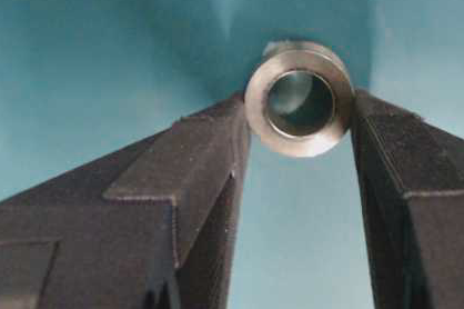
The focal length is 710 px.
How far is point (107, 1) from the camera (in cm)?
13.7
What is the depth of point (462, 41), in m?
0.140
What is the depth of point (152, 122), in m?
0.143
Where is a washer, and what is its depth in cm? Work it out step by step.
Pixel: (300, 139)
Edge pixels: (292, 155), (304, 41)
Size in the image = sqrt((304 - 292)**2 + (155 - 41)**2) = 115 px
Actual size ~ 2.2 cm
Depth = focal length * actual size / size in the image = 710 * 2.2 / 115 = 13.6 cm
